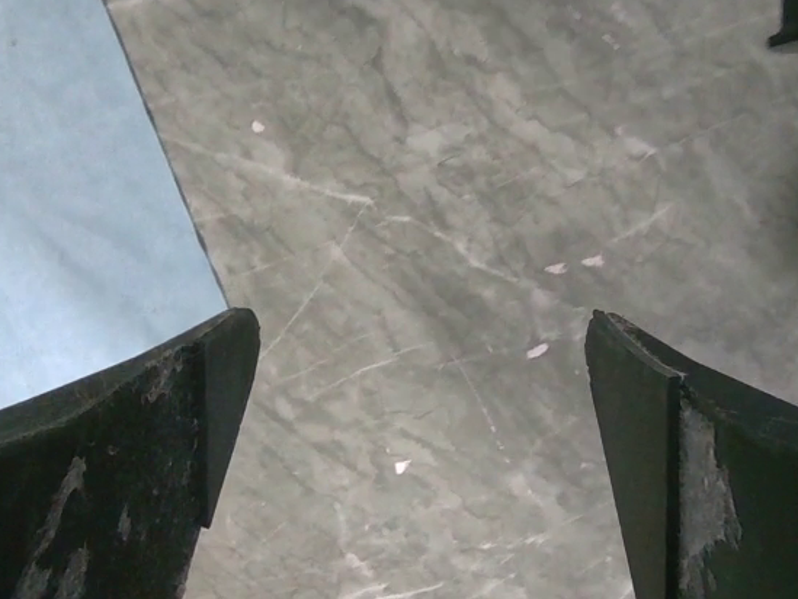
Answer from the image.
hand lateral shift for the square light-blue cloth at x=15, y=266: Left by 14cm.
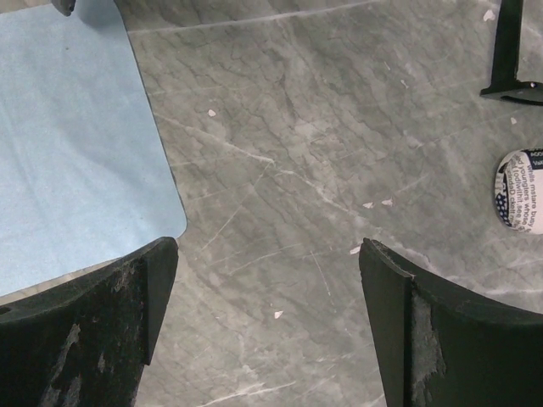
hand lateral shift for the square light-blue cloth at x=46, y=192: Left by 12cm.
